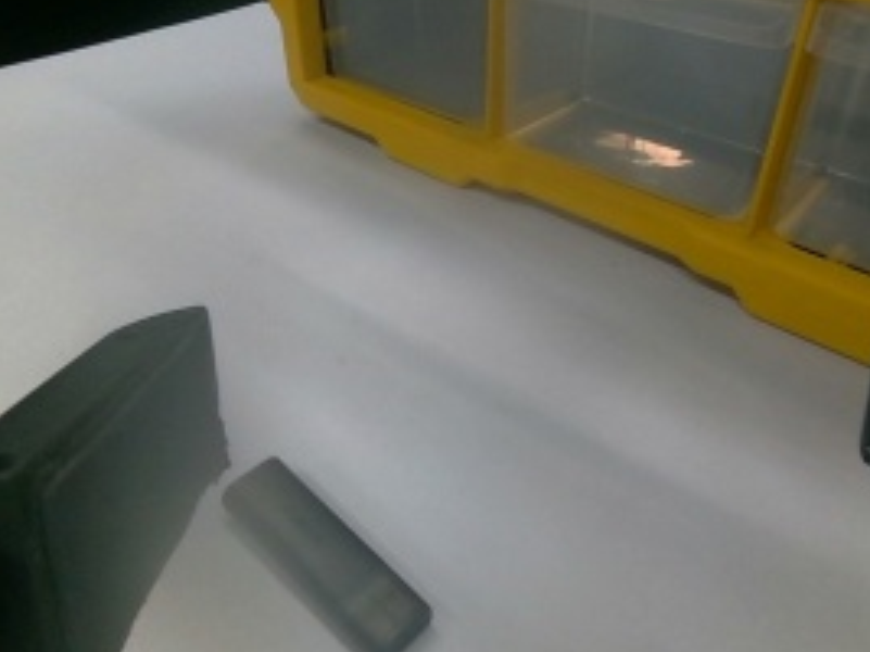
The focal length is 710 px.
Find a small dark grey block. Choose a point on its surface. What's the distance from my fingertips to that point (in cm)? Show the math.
Where the fingertips would meet: pixel (533, 327), depth ≈ 11.2 cm
Small dark grey block: pixel (366, 604), depth ≈ 15.9 cm
Forward = object depth − fingertip depth = 15.9 − 11.2 = 4.7 cm
Right of the fingertips ≈ -3.4 cm
Down from the fingertips ≈ 6.5 cm
Distance = √(forward² + right² + down²) = √(4.7² + (-3.4)² + 6.5²) = 8.7 cm
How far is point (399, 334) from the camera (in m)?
0.244
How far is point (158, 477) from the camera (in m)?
0.077
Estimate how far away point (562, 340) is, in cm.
24.1
